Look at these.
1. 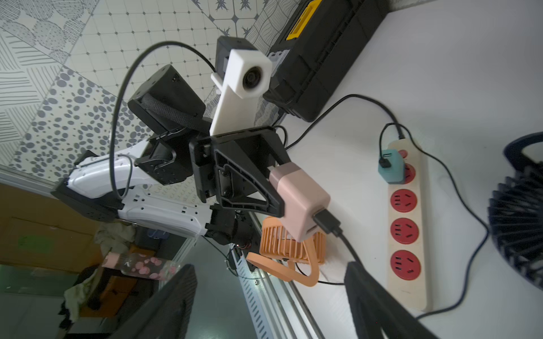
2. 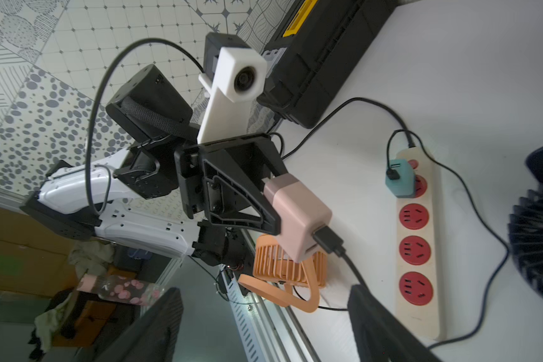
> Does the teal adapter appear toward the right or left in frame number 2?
right
